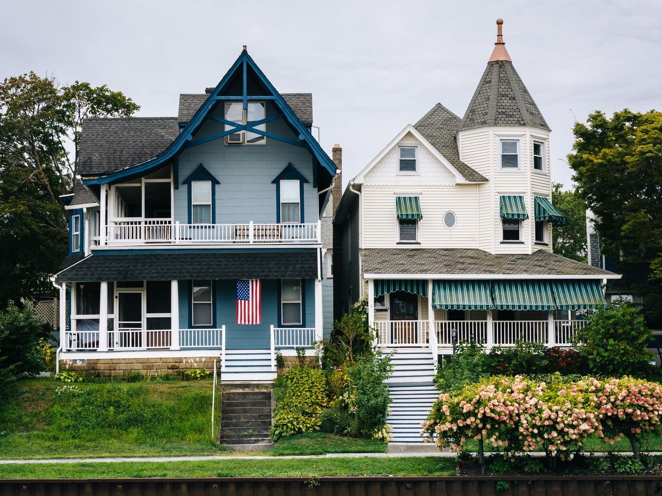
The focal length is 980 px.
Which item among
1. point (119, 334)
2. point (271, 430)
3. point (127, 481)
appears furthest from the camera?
point (119, 334)

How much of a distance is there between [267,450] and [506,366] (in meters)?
9.17

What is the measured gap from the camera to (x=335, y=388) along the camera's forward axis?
28.9m

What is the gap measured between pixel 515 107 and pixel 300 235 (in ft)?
30.9

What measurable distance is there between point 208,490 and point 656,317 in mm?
19959

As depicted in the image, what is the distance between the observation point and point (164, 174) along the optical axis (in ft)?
114

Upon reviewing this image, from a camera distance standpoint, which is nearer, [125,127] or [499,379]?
[499,379]

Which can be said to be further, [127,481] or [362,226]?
[362,226]

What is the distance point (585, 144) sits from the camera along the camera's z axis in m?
37.2

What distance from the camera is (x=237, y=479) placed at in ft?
73.1

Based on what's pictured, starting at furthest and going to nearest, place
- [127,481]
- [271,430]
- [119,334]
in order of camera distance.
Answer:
[119,334]
[271,430]
[127,481]

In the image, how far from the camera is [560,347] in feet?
106

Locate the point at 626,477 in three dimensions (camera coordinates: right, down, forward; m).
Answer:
(6.75, 5.26, 22.35)

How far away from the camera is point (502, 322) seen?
109ft

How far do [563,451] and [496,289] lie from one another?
10.4m

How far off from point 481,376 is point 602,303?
528 centimetres

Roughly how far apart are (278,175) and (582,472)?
15916 mm

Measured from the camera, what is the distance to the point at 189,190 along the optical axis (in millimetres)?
34360

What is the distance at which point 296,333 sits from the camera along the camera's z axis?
32198 mm

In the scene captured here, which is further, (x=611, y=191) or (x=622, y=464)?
(x=611, y=191)

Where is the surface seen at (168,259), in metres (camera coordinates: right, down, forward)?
(-5.40, 0.40, 32.61)

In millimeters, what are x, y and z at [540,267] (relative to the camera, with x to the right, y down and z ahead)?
(7109, 674, 33363)

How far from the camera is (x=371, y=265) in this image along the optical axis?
33.2 metres
